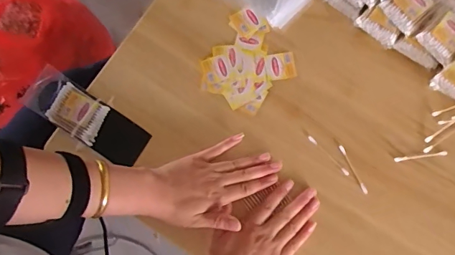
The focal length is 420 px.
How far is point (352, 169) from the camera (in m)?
0.57
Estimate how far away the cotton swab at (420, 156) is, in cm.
58.0
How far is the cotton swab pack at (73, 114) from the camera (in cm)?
59.8
